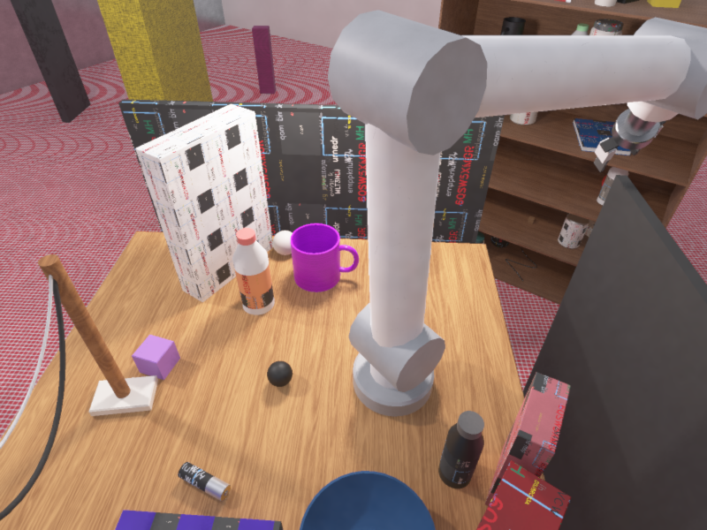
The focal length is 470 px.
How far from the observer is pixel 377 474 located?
58.9cm

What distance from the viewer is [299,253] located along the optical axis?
838 millimetres

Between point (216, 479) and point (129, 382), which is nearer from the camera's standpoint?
point (216, 479)

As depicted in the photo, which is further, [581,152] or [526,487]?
[581,152]

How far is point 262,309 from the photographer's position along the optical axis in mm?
842

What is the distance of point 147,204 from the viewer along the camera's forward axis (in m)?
2.194

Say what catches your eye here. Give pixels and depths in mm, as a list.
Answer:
- ball [279, 374]: 710 mm
- box [534, 429]: 490 mm
- battery [204, 480]: 604 mm

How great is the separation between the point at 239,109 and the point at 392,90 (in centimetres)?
50.6

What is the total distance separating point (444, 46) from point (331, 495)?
515 millimetres

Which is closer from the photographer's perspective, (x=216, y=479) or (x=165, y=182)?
(x=216, y=479)

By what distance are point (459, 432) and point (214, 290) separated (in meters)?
0.531

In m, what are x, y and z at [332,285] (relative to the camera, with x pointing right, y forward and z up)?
(-0.040, 0.898, -0.040)

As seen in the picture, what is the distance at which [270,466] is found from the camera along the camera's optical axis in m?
0.640

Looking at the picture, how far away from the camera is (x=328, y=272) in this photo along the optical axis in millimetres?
867

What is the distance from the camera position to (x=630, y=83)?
50.5cm

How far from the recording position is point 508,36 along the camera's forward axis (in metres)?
0.444

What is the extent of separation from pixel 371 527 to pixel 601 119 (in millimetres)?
1506

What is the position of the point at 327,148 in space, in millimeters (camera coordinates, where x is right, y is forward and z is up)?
(-56, 1003, 249)
